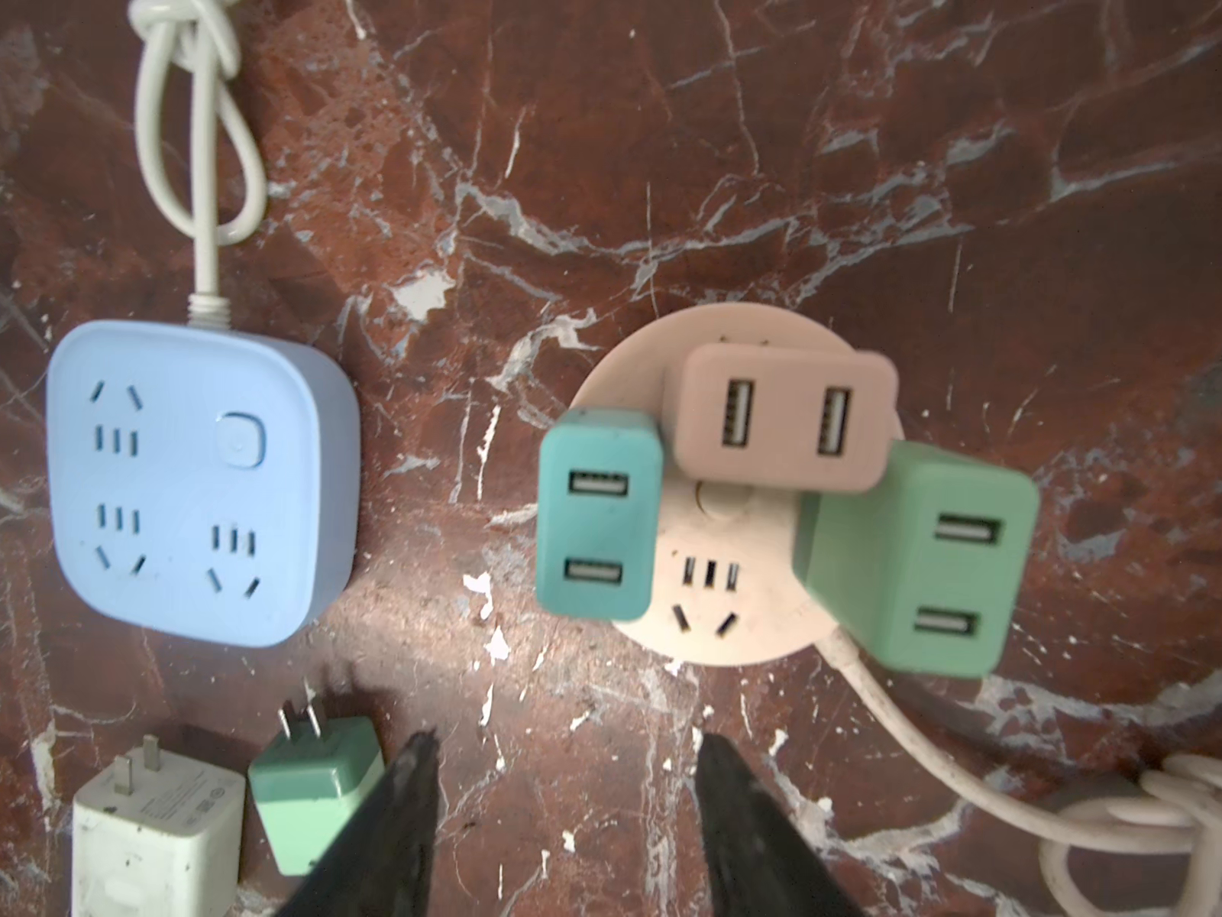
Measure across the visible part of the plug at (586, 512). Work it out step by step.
Physical size ≈ 2.5 cm
Opposite edges: (539, 509), (658, 517)
Size in the image = √((658 - 539)² + (517 - 509)²) = 119 px
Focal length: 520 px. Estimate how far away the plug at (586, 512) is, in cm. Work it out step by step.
Distance from the camera = focal length · physical size / size in the image = 520 · 2.5 / 119 = 10.9 cm
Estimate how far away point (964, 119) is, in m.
0.152
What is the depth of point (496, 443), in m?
0.185
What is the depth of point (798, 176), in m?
0.160
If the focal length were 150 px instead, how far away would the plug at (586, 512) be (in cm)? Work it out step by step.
Distance from the camera = focal length · physical size / size in the image = 150 · 2.5 / 119 = 3.2 cm
